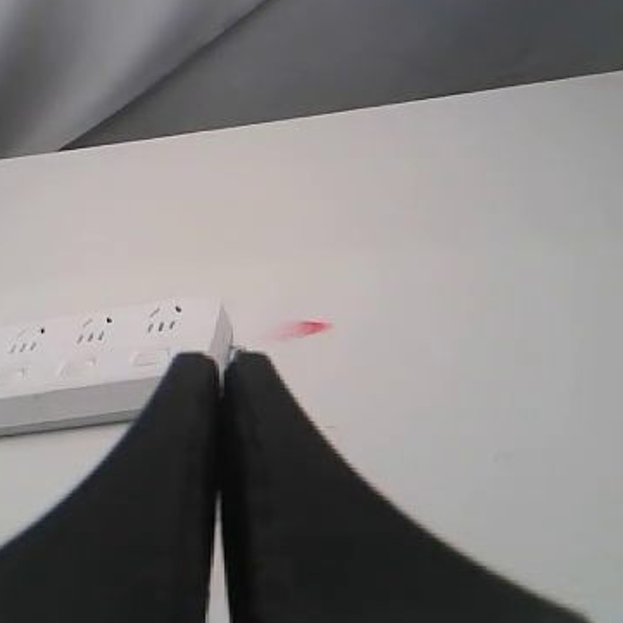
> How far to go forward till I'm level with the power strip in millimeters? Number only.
286
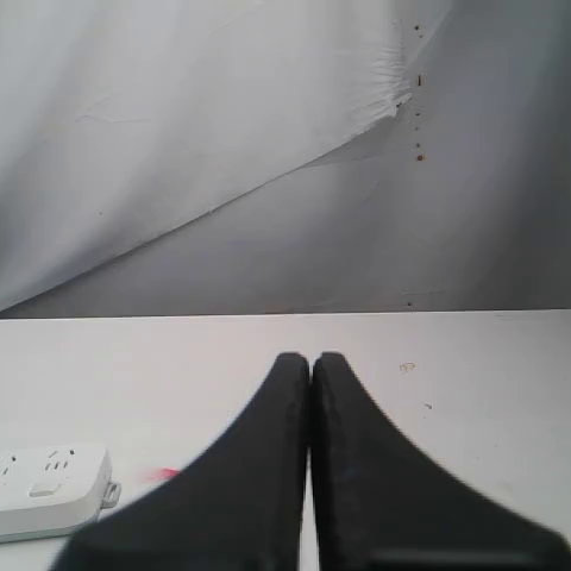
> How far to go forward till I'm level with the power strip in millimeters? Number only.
219
